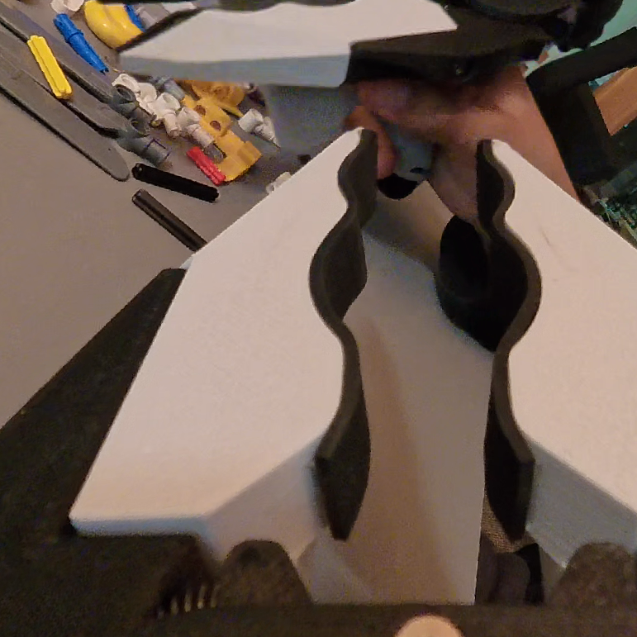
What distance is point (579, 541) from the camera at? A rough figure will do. 7 cm from the camera.
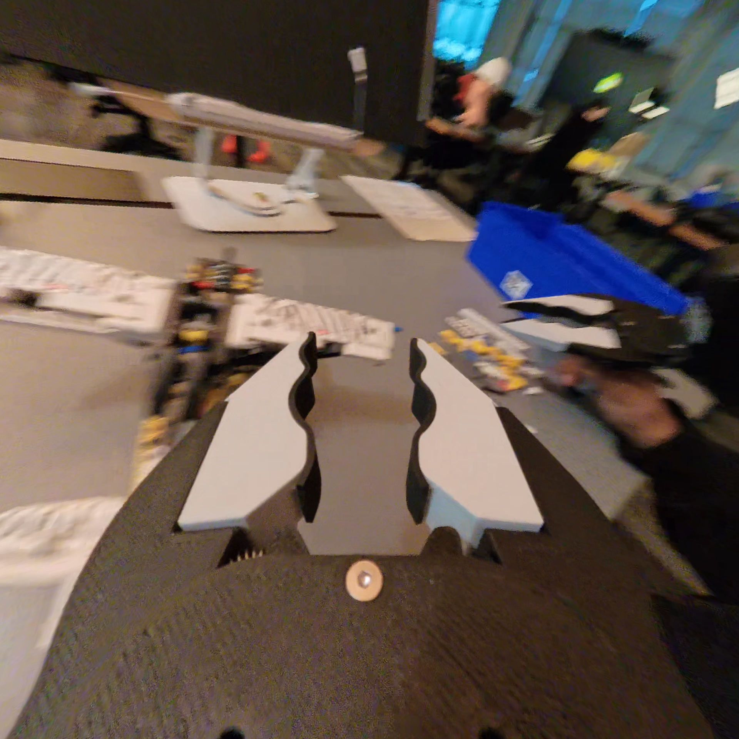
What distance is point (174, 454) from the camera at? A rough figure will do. 8 cm from the camera.
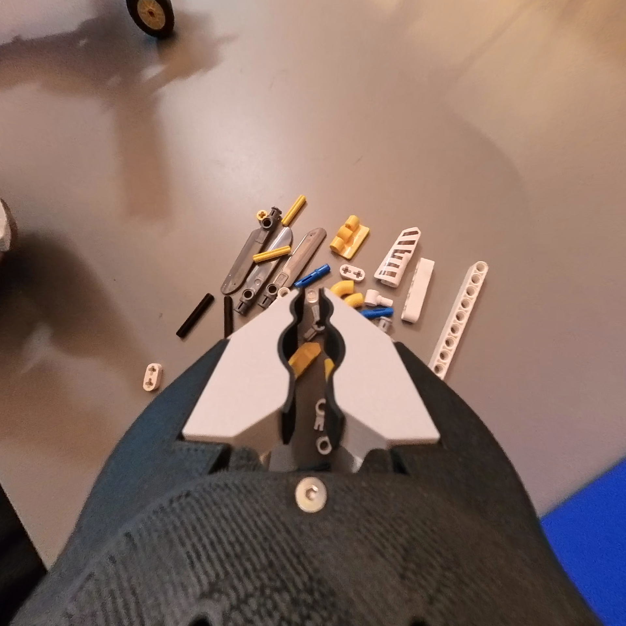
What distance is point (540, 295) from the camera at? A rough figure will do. 15 cm from the camera.
